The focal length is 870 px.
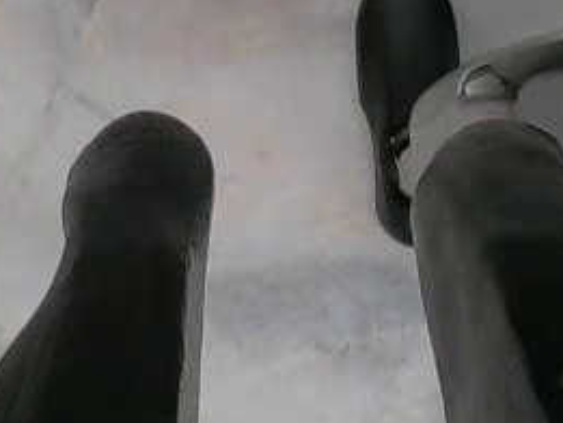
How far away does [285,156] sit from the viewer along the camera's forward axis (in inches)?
24.19

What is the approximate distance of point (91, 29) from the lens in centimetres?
59.9

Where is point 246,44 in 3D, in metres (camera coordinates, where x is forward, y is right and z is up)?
(0.598, -0.024, 0.116)

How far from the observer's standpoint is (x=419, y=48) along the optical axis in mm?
547

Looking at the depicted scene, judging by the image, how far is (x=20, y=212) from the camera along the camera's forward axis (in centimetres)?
62.7

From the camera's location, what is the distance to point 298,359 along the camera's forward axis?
63.7 cm

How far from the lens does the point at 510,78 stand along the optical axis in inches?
12.66

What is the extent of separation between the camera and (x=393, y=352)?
636 millimetres

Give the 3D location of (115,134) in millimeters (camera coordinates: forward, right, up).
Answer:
(100, -19, 9)

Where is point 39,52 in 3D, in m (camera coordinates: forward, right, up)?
(0.599, -0.170, 0.112)

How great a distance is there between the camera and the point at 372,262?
24.54 inches

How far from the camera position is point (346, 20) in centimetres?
59.3
